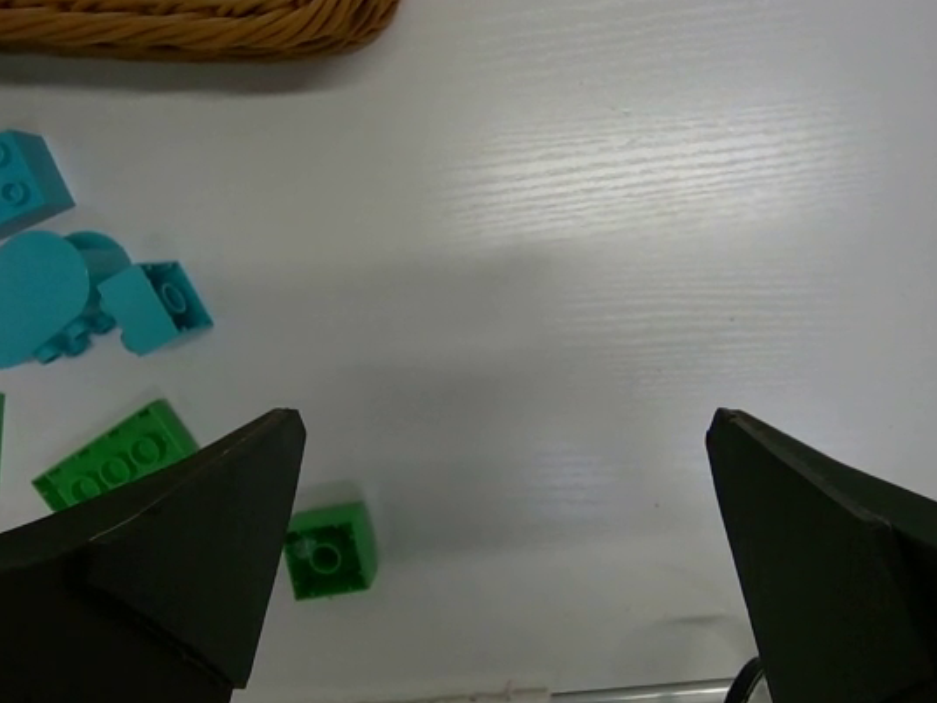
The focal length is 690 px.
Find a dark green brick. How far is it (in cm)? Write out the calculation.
Pixel: (151, 438)
Edge pixels: (51, 506), (180, 422)
Size in pixels = √((180 − 51)² + (506 − 422)²) = 154 px
True size ≈ 6.7 cm
Distance from the camera = focal length × true size / size in pixels = 690 × 6.7 / 154 = 30.0 cm
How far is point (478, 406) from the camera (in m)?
0.29
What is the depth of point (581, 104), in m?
0.28
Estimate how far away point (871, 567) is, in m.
0.08
